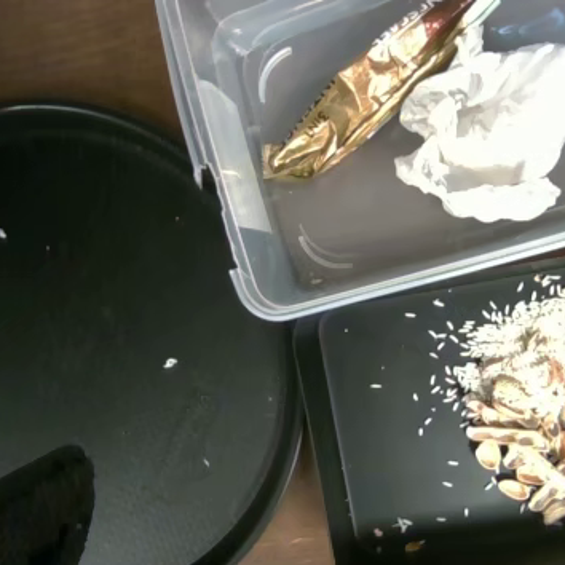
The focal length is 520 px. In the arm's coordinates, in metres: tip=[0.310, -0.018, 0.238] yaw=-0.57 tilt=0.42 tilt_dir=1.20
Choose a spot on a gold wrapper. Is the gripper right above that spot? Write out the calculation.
Gold wrapper: at (409, 55)
Where the gripper would land: (369, 334)
Offset right in the image ≈ 0.022 m
Offset up in the image ≈ 0.167 m
Image right, in the arm's axes = (cos(yaw), sin(yaw)) = (cos(-0.57), sin(-0.57)) = (0.842, -0.540)
Image up, in the arm's axes = (-sin(yaw), cos(yaw)) = (0.540, 0.842)
Move = offset right * image right + offset up * image up = 0.022 * (0.842, -0.540) + 0.167 * (0.540, 0.842) = (0.109, 0.129) m
Goal = tip + move = (0.310, -0.018) + (0.109, 0.129) = (0.419, 0.111) m
Length of the move = sqrt(0.109^2 + 0.129^2) = 0.169 m
Lined up (within 0.02 m)? 0.169 >= 0.02, so no
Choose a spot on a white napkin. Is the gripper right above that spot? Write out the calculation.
White napkin: at (497, 110)
Where the gripper would land: (369, 334)
Offset right in the image ≈ 0.067 m
Offset up in the image ≈ 0.126 m
Image right, in the arm's axes = (cos(yaw), sin(yaw)) = (cos(-0.57), sin(-0.57)) = (0.842, -0.540)
Image up, in the arm's axes = (-sin(yaw), cos(yaw)) = (0.540, 0.842)
Move = offset right * image right + offset up * image up = 0.067 * (0.842, -0.540) + 0.126 * (0.540, 0.842) = (0.124, 0.070) m
Goal = tip + move = (0.310, -0.018) + (0.124, 0.070) = (0.434, 0.052) m
Length of the move = sqrt(0.124^2 + 0.070^2) = 0.142 m
Lined up (within 0.02 m)? 0.142 >= 0.02, so no
